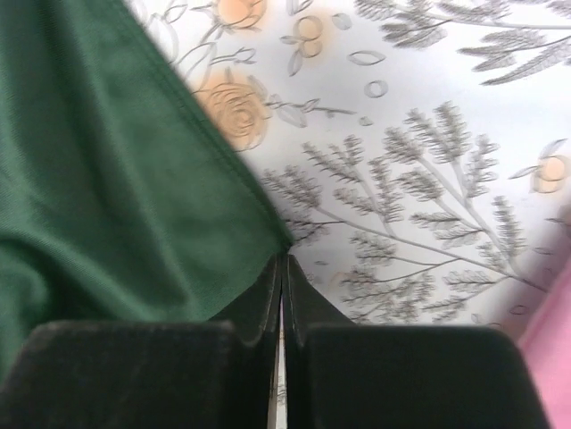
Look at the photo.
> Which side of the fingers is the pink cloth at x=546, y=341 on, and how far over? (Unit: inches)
3.6 in right
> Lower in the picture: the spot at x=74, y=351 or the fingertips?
the spot at x=74, y=351
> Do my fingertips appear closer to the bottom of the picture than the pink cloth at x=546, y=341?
no
